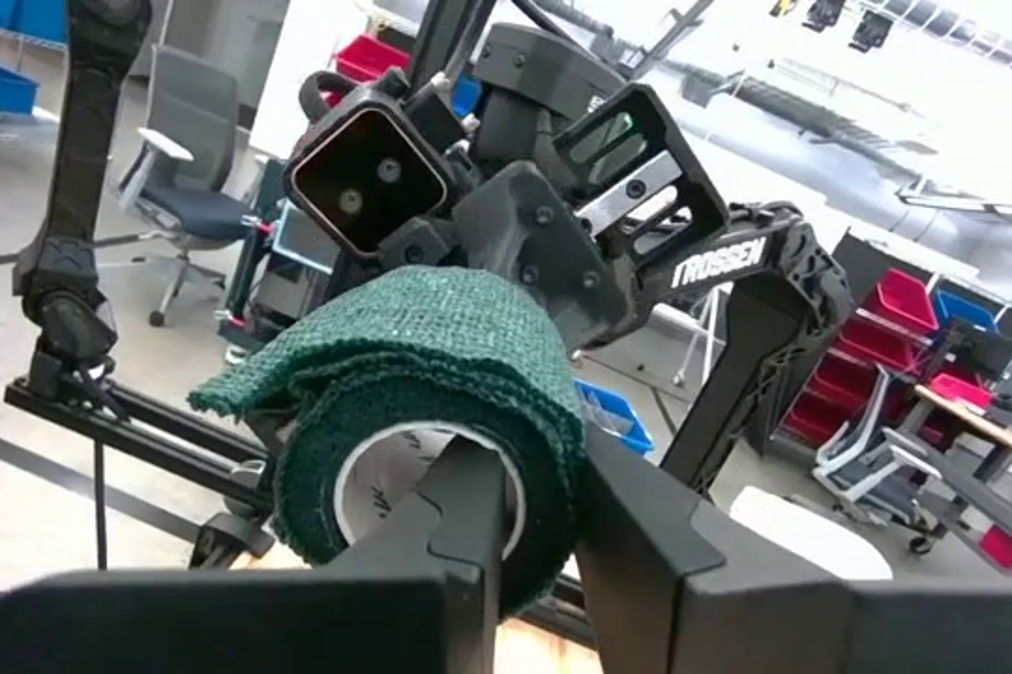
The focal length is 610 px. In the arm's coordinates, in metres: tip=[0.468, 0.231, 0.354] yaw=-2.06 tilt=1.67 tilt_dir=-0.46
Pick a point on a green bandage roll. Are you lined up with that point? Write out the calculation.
Green bandage roll: at (422, 401)
Where the gripper would land, going straight down: (537, 443)
Error right in the picture ≈ -0.022 m
Error up in the picture ≈ -0.015 m, after correcting for the viewing angle (in raw pixels, the point is above the landing spot)
Picture right, in the arm's axes = (cos(yaw), sin(yaw)) = (cos(-2.06), sin(-2.06)) = (-0.470, -0.883)
Picture up, in the arm's axes = (-sin(yaw), cos(yaw)) = (0.883, -0.470)
Move = error right × picture right + error up × picture up = -0.022 × (-0.470, -0.883) + (-0.015) × (0.883, -0.470) = (-0.003, 0.026) m
New position = tip + move = (0.468, 0.231) + (-0.003, 0.026) = (0.465, 0.257) m
Distance to move = √((-0.003)² + 0.026²) = 0.026 m
Lined up (within 0.02 m)? 0.026 ≥ 0.02, so no
